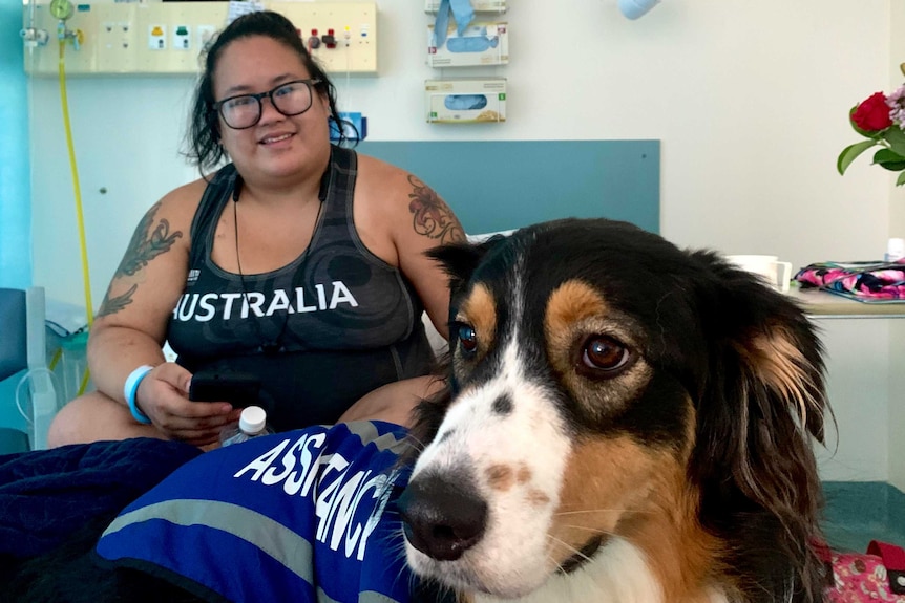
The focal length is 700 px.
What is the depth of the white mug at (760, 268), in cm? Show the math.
Edge pixels: (726, 255), (788, 291)
True size ≈ 22.9 cm
Apparent size = √((788 − 726)² + (291 − 255)²) = 72 px
Distance from the camera = focal length × true size ÷ apparent size = 700 × 22.9 ÷ 72 = 222.6 cm
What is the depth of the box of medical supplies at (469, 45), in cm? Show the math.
Edge pixels: (427, 47), (509, 44)
True size ≈ 33.9 cm
Apparent size = √((509 − 427)² + (47 − 44)²) = 82 px
Distance from the camera = focal length × true size ÷ apparent size = 700 × 33.9 ÷ 82 = 289.4 cm
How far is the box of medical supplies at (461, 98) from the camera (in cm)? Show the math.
Edge pixels: (425, 101), (506, 100)
True size ≈ 33.9 cm
Apparent size = √((506 − 425)² + (101 − 100)²) = 81 px
Distance from the camera = focal length × true size ÷ apparent size = 700 × 33.9 ÷ 81 = 293.0 cm
